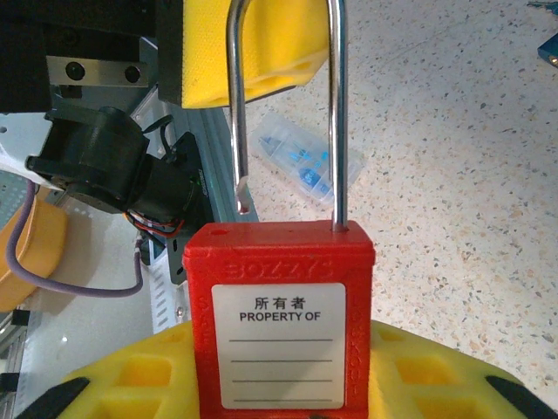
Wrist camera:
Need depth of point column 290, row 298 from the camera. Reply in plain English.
Point column 290, row 298 sits 68 millimeters from the camera.
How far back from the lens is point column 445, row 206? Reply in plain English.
From the viewpoint of this photo, point column 445, row 206 is 215 millimeters away.
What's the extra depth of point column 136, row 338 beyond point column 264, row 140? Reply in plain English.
Point column 136, row 338 sits deeper in the scene than point column 264, row 140, by 53 millimeters.
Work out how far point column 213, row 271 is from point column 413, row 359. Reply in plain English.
Between point column 213, row 271 and point column 413, row 359, the distance is 46 millimeters.
